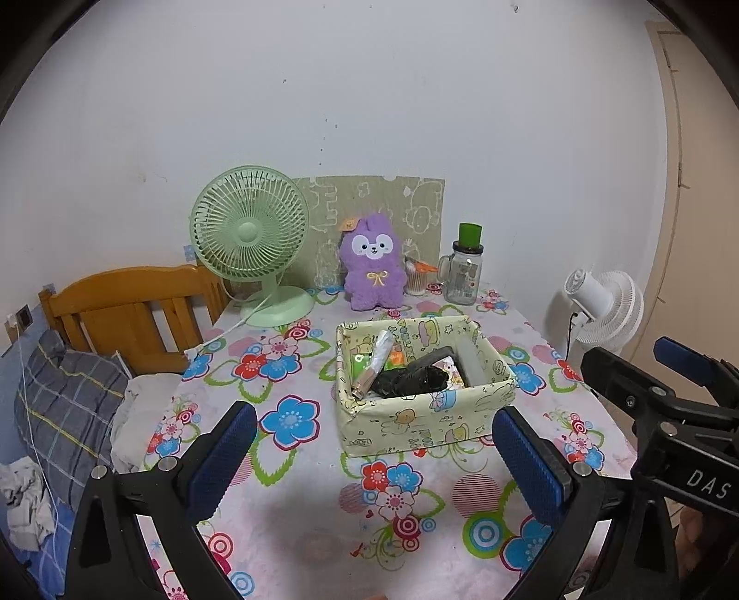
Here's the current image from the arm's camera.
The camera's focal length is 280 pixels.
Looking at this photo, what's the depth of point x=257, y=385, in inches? about 16.2 in
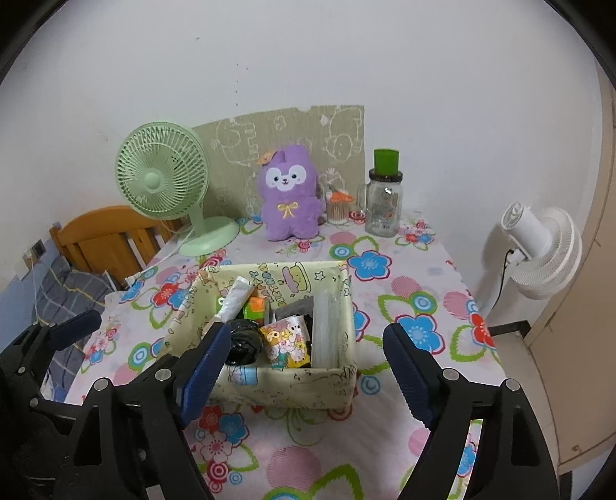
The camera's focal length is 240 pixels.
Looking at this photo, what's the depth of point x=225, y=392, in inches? about 8.2 in
